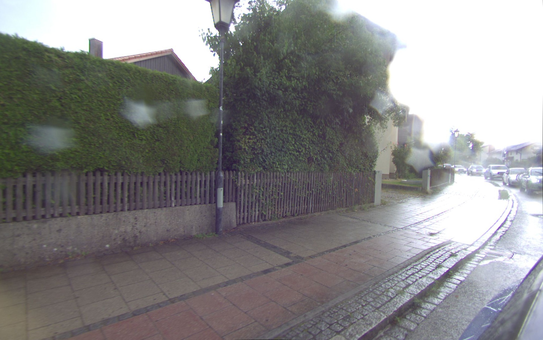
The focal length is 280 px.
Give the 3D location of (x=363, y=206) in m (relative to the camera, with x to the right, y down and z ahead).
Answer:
(2.94, 1.16, 8.66)

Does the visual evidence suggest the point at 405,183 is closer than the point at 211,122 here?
No

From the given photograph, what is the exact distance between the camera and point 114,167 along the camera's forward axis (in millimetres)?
4029

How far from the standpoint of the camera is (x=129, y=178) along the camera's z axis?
4.20 m

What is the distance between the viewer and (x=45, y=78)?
3.46 meters

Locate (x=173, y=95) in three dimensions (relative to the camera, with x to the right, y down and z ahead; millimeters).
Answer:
(-1490, -1076, 4422)

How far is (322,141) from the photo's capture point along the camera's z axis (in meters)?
7.29

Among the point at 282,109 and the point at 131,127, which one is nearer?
the point at 131,127

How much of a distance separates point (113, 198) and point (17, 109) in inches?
59.5

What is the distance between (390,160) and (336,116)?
16800mm

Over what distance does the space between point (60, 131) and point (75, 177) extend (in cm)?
60

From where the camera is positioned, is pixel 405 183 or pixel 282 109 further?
pixel 405 183

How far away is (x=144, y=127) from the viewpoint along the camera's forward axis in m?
4.17

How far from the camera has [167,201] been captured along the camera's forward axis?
4.58 metres

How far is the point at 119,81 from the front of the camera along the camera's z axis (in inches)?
157

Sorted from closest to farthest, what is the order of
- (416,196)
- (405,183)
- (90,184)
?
(90,184) → (416,196) → (405,183)

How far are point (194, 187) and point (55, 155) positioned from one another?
2.03 m

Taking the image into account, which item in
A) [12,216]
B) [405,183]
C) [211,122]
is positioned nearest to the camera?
[12,216]

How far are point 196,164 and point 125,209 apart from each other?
1307 millimetres

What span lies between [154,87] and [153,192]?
1.57m

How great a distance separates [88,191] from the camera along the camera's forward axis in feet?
12.7

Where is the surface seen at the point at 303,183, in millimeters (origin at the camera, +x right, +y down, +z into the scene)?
(857, 393, 6766)

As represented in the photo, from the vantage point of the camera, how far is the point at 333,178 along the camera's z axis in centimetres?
755
